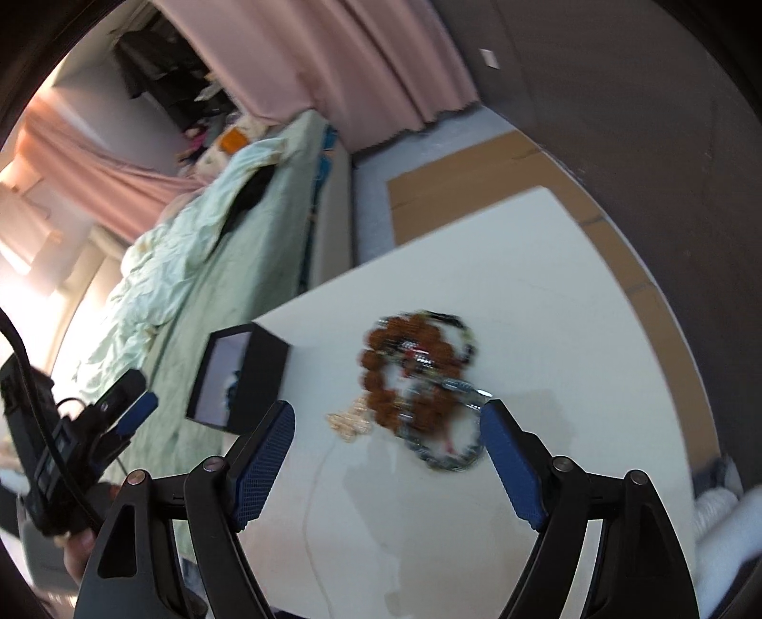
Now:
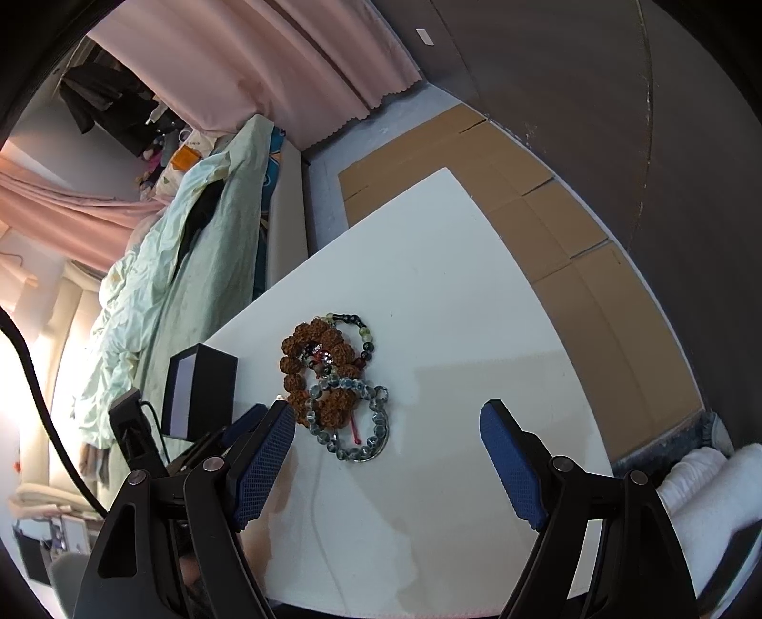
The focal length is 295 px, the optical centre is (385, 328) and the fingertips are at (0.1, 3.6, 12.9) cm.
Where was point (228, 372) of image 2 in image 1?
[278, 359]
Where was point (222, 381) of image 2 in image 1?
[270, 368]
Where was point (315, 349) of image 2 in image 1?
[403, 346]
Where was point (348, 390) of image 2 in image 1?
[456, 392]
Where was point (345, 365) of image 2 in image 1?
[446, 366]
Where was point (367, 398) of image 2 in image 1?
[473, 403]
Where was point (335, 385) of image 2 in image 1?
[439, 385]
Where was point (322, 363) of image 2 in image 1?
[413, 361]
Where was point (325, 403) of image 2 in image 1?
[427, 403]
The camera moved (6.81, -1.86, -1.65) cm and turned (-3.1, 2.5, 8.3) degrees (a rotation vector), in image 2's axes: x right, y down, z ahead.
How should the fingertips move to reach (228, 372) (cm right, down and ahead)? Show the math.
Match in image 1: (278, 359)
Lens distortion: too large to triangulate
Depth ≈ 31.8 cm
Right of the camera ≈ -19.0 cm
Down from the camera ≈ 5.3 cm
From the fingertips = (right, down, depth) - fingertips = (-19.0, 5.3, 31.8) - (0.1, 3.6, 12.9) = (-19.1, 1.7, 18.9) cm
Would the fingertips close on that exact spot? no
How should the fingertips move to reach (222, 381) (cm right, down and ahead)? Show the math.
Match in image 1: (270, 368)
Lens distortion: too large to triangulate
Depth ≈ 30.6 cm
Right of the camera ≈ -19.3 cm
Down from the camera ≈ 6.3 cm
From the fingertips = (right, down, depth) - fingertips = (-19.3, 6.3, 30.6) - (0.1, 3.6, 12.9) = (-19.4, 2.7, 17.7) cm
Would the fingertips close on that exact spot? no
